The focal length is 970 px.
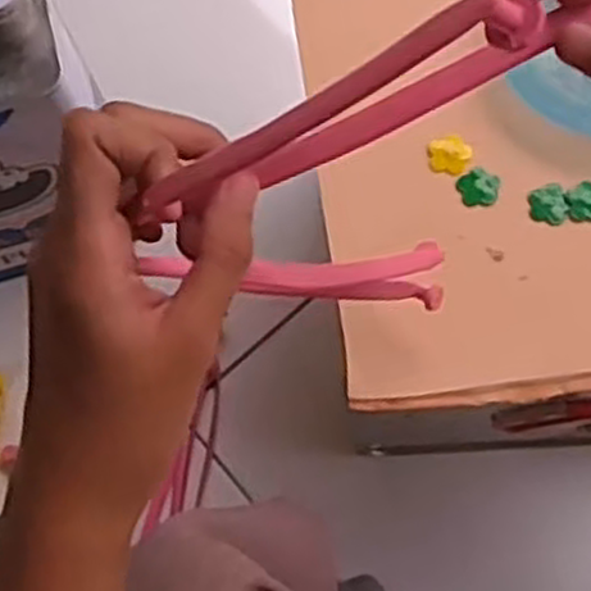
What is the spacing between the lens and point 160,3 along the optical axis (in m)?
0.879

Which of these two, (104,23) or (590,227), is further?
(104,23)

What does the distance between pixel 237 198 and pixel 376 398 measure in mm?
231

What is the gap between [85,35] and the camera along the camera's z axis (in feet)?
2.833

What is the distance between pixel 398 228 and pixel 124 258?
277 mm

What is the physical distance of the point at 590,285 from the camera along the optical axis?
0.509 metres

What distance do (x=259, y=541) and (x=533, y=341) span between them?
17.7 centimetres

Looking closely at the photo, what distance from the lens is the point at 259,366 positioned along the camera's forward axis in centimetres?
76.4

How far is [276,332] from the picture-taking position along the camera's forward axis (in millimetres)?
768

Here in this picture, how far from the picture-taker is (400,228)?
530 millimetres

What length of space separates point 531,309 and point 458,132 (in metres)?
0.109

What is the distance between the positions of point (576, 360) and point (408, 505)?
28.8cm

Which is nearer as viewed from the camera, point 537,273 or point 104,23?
point 537,273

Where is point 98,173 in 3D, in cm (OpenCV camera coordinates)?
(-5.4, -3.4, 26.8)

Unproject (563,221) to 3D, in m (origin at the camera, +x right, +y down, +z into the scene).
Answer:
(0.146, -0.040, 0.523)

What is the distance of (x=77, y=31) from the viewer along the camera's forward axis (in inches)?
33.89

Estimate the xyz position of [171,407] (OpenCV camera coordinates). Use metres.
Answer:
(-0.035, 0.031, 0.288)

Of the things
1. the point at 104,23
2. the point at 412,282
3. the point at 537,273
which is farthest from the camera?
the point at 104,23

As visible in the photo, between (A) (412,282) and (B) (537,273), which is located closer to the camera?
(A) (412,282)

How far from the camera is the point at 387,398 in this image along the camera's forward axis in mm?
499

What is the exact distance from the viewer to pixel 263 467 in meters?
0.751

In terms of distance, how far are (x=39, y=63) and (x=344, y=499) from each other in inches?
15.14

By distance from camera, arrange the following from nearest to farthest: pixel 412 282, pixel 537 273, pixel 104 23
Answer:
pixel 412 282 → pixel 537 273 → pixel 104 23
